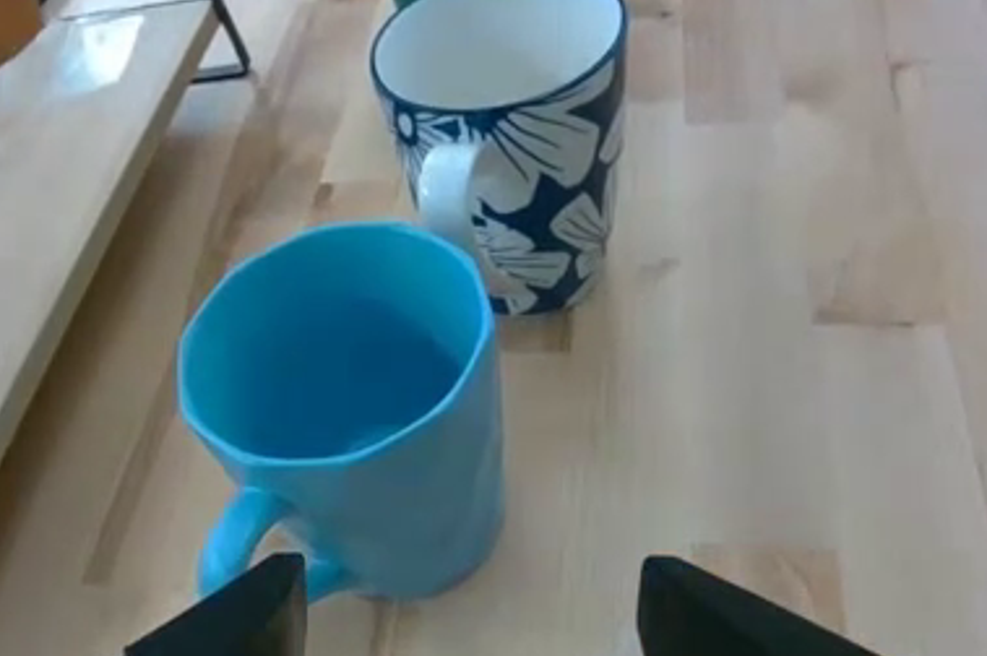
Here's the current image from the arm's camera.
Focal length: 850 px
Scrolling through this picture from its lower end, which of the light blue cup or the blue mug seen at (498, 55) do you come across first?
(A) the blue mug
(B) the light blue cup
(B)
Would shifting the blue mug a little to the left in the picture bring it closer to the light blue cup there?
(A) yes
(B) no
(A)
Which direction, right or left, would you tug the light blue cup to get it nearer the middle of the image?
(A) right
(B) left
(A)
